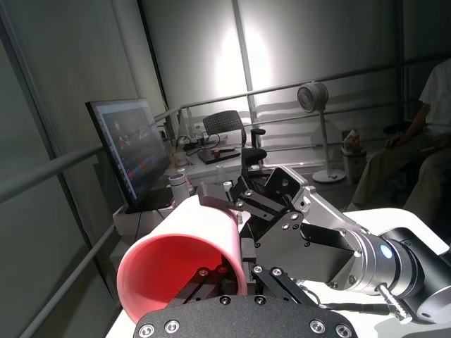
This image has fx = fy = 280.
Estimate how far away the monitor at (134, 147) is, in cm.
107.7
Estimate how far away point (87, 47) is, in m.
1.628
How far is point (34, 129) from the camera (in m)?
1.083
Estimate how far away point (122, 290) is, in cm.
15.4
